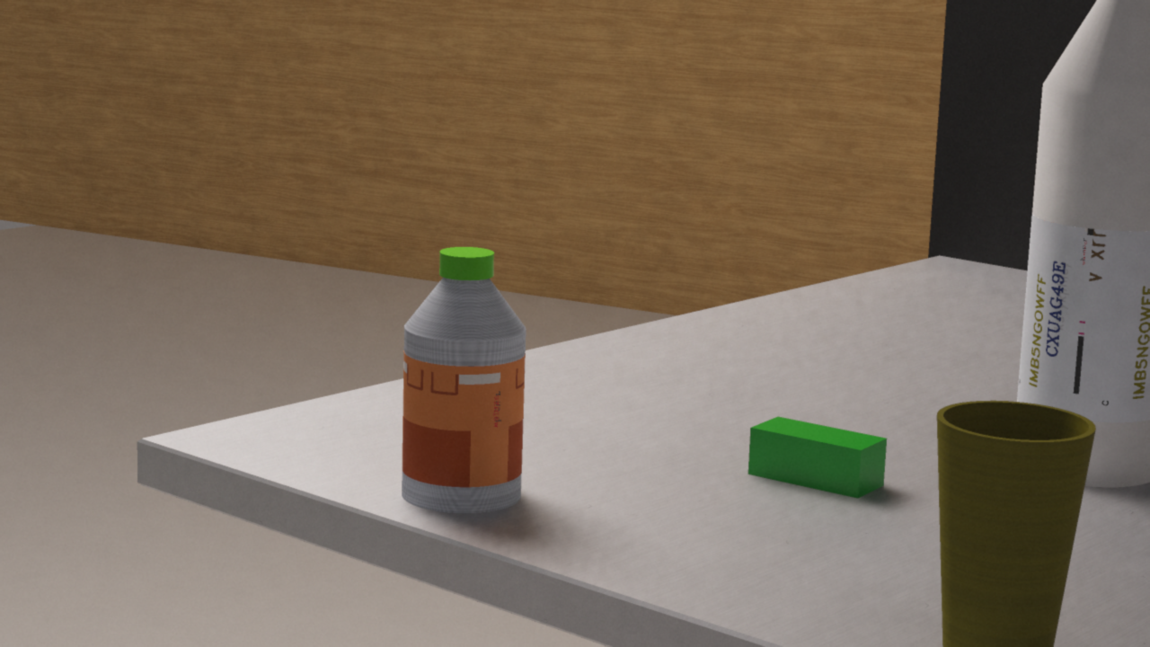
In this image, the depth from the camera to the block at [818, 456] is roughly 1.24 meters.
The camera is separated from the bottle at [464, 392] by 1.17 meters.
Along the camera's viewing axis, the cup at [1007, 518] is 0.95 meters out.
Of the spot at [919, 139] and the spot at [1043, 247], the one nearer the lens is the spot at [1043, 247].
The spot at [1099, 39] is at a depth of 1.24 meters.
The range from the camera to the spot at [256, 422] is 1.35 meters.
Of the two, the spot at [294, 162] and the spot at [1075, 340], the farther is the spot at [294, 162].
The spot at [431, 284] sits 5.65 meters from the camera.
